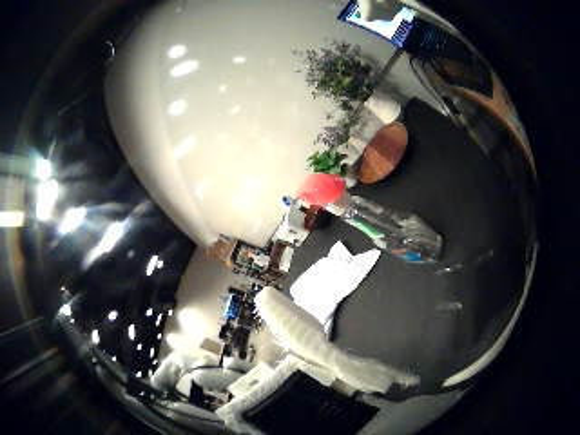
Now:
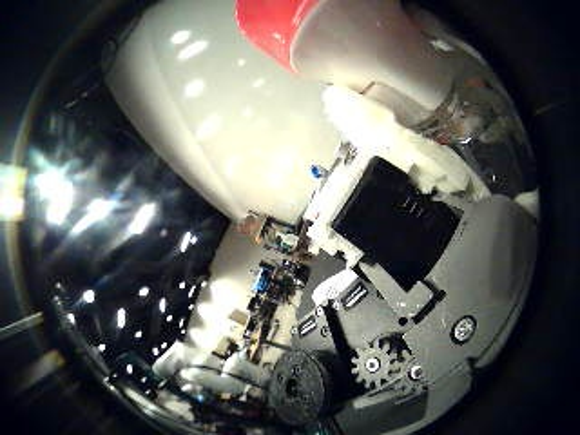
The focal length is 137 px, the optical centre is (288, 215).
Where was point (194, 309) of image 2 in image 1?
[163, 339]
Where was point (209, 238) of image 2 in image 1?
[174, 264]
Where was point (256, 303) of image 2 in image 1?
[227, 331]
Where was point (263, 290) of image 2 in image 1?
[234, 317]
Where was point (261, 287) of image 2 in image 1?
[232, 313]
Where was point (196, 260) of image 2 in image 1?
[162, 287]
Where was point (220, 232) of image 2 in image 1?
[185, 259]
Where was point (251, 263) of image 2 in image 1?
[219, 290]
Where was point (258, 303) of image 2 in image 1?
[229, 331]
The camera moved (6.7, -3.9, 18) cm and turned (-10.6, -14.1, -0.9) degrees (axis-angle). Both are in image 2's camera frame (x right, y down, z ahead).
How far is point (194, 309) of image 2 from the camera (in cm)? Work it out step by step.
Match in image 1: (163, 339)
Lens distortion: too large to triangulate
Depth ≈ 470.9 cm
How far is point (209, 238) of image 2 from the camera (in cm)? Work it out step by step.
Match in image 1: (174, 264)
Lens distortion: too large to triangulate
Depth ≈ 546.3 cm
